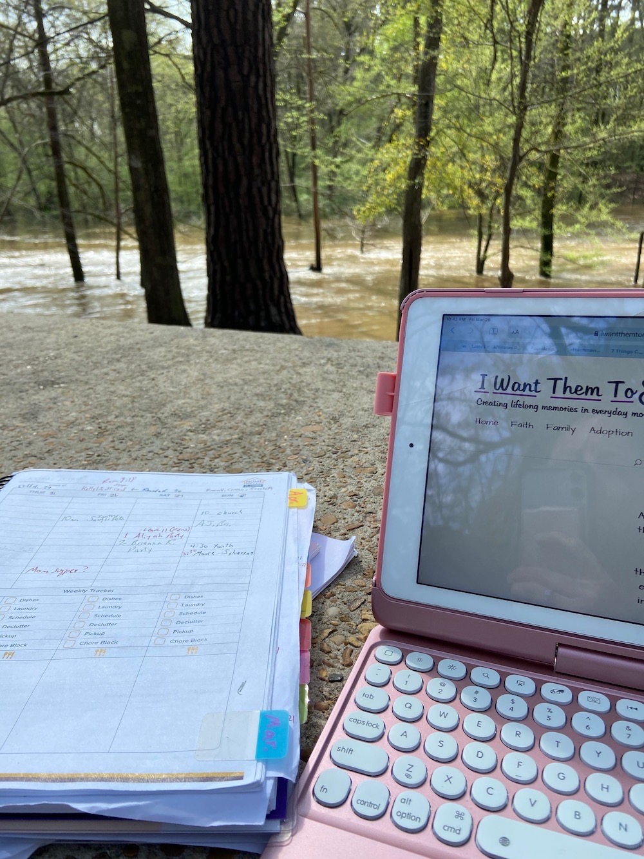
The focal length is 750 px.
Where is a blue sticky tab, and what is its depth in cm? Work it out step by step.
Pixel: (272, 734)
Opposite edges: (269, 760), (275, 709)
Size in pixels = √((275 - 269)² + (760 - 709)²) = 51 px
True size ≈ 2.2 cm
Distance = focal length × true size / size in pixels = 750 × 2.2 / 51 = 32.4 cm
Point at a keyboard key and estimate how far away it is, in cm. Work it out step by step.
Pixel: (359, 757)
Opposite edges: (331, 749), (388, 765)
Size in pixels = √((388 - 331)² + (765 - 749)²) = 59 px
True size ≈ 2.5 cm
Distance = focal length × true size / size in pixels = 750 × 2.5 / 59 = 31.8 cm
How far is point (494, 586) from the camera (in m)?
0.37
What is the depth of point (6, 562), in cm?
44.7
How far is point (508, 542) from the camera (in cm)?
36.8
